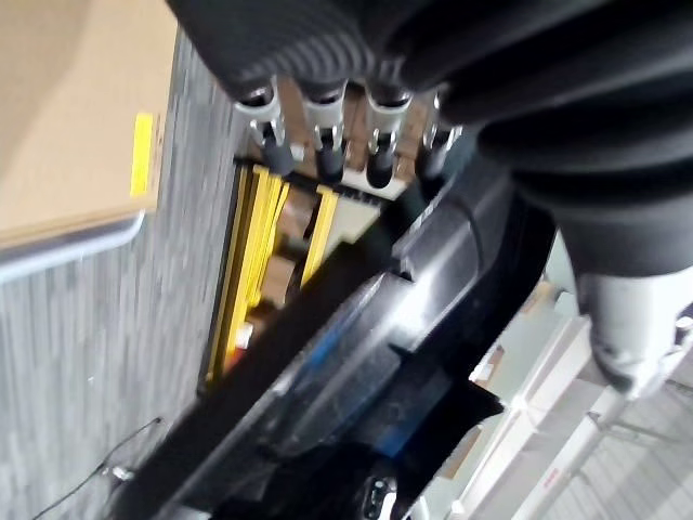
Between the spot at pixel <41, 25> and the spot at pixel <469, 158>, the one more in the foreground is the spot at pixel <469, 158>.
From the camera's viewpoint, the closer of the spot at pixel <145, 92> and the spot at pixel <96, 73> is the spot at pixel <96, 73>.
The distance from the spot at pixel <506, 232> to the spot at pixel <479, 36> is 19.0 cm.
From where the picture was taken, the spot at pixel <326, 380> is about 18.7 cm away.
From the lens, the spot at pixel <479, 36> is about 6.8 cm away.
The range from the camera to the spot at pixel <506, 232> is 23.9 cm.
